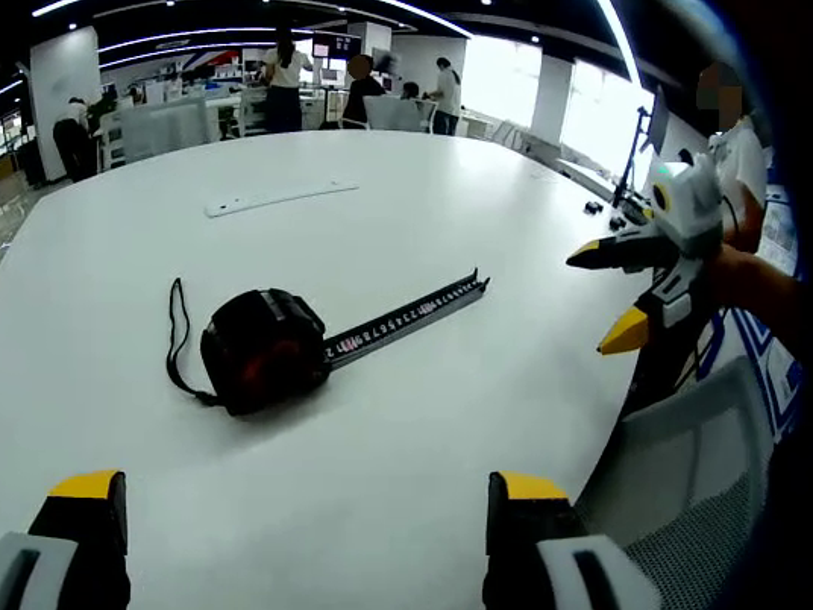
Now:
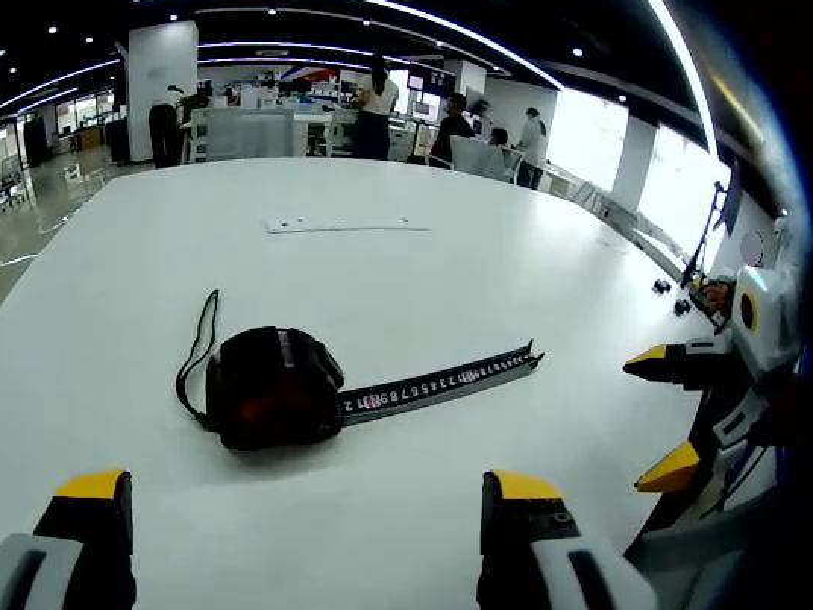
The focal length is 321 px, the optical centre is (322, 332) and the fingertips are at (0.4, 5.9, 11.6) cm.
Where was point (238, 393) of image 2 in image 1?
[240, 356]
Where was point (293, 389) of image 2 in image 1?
[288, 340]
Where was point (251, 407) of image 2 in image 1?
[253, 366]
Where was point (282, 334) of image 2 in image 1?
[265, 294]
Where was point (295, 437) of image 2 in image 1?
[292, 389]
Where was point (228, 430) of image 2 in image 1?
[232, 397]
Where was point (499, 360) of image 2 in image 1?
[451, 289]
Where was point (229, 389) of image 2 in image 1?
[230, 354]
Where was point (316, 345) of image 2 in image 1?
[295, 298]
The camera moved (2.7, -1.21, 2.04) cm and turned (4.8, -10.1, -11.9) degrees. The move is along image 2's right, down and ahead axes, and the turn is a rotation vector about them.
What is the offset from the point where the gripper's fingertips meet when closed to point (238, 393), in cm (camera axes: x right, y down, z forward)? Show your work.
In image 1: (240, 356)
Lens distortion: small
Corrected for the turn = (240, 356) rotated by (-4.8, 10.1, 11.9) degrees = (292, 371)
Disparity in x = 292 − 238 = 54 px
Pixels from centre = 292 − 322 = -30 px
Depth = (focal length × move right − pixels from centre × move ahead) ÷ disparity = (321 × 2.7 − (-30) × 2.04) ÷ 54 = (866.7 − (-61.2)) ÷ 54 = 927.9 ÷ 54 = 17.2 cm
Right of the camera ≈ -4.7 cm
Down from the camera ≈ 3.4 cm
From the fingertips = (right, down, depth) − fingertips = (-4.7, 3.4, 17.2) − (0.4, 5.9, 11.6) = (-5.1, -2.5, 5.6) cm
Would closing now pinch that exact spot? no
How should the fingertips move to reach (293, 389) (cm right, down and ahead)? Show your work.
In image 1: (288, 340)
Lens distortion: small
Corrected for the turn = (288, 340) rotated by (-4.8, 10.1, 11.9) degrees = (341, 365)
Disparity in x = 341 − 293 = 48 px
Pixels from centre = 341 − 322 = 19 px
Depth = (focal length × move right − pixels from centre × move ahead) ÷ disparity = (321 × 2.7 − 19 × 2.04) ÷ 48 = (866.7 − 38.76) ÷ 48 = 827.94 ÷ 48 = 17.2 cm
Right of the camera = (x − centre x) × depth ÷ focal length = (293 − 322) × 17.2 ÷ 321 = -1.6 cm
Down from the camera = (y − centre y) × depth ÷ focal length = (389 − 332) × 17.2 ÷ 321 = 3.1 cm
From the fingertips = (right, down, depth) − fingertips = (-1.6, 3.1, 17.2) − (0.4, 5.9, 11.6) = (-2.0, -2.8, 5.6) cm
Would closing now pinch that exact spot? no
